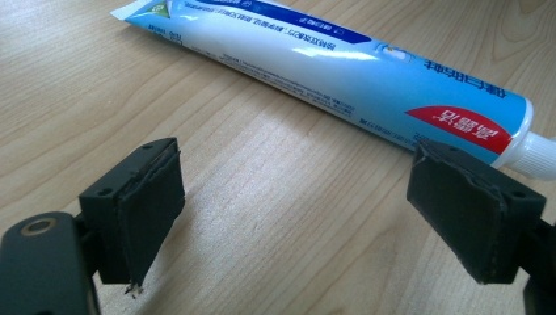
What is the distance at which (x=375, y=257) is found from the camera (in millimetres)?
113

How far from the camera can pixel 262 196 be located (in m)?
0.119

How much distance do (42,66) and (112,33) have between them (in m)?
0.036

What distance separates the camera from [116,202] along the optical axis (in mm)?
64

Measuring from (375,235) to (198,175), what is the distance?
0.255 feet

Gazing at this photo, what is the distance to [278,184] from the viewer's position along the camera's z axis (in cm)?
12.2

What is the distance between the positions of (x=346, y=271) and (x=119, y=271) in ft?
0.258

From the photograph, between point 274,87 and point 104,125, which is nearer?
point 104,125

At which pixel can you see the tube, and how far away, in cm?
[341,72], 11.9 cm

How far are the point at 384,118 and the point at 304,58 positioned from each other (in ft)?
0.140

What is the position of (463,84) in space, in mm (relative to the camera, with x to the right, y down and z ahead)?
(72, -29, 110)

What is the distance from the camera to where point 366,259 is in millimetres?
112

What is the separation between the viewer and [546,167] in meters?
0.113

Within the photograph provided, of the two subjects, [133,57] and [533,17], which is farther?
[533,17]

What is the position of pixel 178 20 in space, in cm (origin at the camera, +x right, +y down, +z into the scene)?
(-4.7, -6.6, 13.6)

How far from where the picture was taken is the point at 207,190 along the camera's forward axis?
0.117 meters

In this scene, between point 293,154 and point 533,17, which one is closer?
point 293,154

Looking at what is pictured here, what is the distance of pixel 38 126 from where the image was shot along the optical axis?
12.1 centimetres
